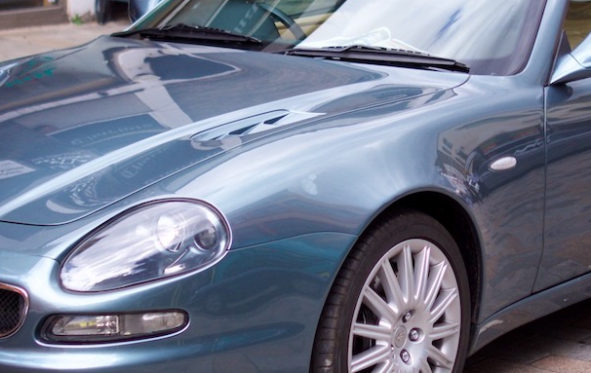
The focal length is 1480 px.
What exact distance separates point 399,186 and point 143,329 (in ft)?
2.99

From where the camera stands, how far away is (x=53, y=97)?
4.80m

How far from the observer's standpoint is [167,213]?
157 inches

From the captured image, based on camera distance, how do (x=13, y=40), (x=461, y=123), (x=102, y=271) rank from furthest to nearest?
(x=13, y=40)
(x=461, y=123)
(x=102, y=271)

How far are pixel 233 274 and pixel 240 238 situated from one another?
4.1 inches

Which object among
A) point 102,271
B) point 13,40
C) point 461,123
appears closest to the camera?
point 102,271

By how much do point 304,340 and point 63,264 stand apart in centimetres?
70

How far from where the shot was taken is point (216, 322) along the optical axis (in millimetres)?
3921

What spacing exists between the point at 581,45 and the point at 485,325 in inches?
41.9

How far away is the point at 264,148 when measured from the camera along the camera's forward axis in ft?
13.9

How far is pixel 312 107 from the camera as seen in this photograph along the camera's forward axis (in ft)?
14.9

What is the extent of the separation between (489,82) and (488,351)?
1192 mm

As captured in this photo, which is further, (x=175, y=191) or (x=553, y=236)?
(x=553, y=236)

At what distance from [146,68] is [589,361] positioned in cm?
194

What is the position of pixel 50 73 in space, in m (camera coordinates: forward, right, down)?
(5.13, -0.85, -0.39)

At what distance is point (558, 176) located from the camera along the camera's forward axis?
4927mm

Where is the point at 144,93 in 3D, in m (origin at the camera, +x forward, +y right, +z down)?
(4.76, -0.48, -0.30)

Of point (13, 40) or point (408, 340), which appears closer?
point (408, 340)

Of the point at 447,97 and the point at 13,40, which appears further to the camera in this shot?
the point at 13,40

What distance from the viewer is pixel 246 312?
3.96 meters

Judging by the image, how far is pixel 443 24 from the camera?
5.12 metres

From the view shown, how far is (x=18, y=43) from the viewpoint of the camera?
450 inches

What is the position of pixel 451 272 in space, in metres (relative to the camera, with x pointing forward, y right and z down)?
(4.57, 0.48, 0.27)
